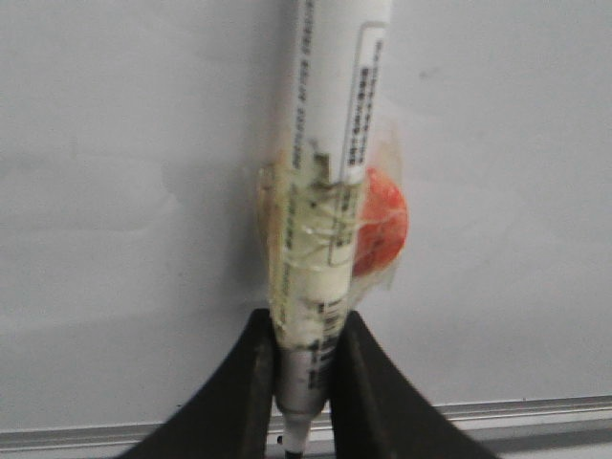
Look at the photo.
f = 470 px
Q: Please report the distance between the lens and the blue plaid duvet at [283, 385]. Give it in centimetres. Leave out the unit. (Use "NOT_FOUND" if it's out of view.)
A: NOT_FOUND
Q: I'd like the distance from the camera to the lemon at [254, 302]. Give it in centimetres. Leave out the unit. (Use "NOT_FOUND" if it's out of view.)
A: NOT_FOUND
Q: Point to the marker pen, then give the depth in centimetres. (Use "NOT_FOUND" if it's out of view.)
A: [319, 143], 9.0cm
